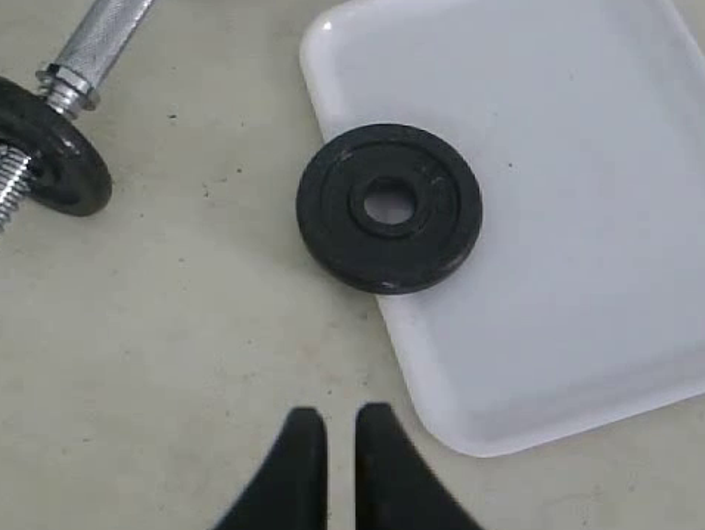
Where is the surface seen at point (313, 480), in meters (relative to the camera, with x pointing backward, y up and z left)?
(-0.091, -0.027, 0.005)

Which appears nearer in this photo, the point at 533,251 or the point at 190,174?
the point at 533,251

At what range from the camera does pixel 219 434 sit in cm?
34.8

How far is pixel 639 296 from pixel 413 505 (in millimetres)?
294

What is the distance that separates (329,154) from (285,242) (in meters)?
0.052

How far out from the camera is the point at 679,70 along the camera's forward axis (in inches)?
15.42

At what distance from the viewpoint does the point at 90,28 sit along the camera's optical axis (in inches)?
13.53

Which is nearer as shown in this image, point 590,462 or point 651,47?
point 590,462

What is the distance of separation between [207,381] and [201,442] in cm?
2.9

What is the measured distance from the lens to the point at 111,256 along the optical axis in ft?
1.278

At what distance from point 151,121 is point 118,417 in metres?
0.169

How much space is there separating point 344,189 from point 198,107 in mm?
117

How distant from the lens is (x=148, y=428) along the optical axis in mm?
352

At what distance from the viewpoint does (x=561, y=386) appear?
338mm

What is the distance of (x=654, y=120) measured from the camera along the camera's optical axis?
0.383 meters

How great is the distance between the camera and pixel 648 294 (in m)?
0.349

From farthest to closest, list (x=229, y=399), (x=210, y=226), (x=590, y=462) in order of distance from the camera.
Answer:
(x=210, y=226), (x=229, y=399), (x=590, y=462)

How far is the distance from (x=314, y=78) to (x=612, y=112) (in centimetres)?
16.2

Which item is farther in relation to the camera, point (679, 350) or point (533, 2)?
point (533, 2)

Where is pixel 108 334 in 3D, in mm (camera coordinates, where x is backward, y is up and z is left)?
(-373, -36, 125)

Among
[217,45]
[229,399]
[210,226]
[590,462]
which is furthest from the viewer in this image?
[217,45]

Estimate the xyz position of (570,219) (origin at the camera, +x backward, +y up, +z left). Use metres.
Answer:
(-0.367, 0.023, -0.109)

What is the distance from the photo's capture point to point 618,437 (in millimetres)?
327
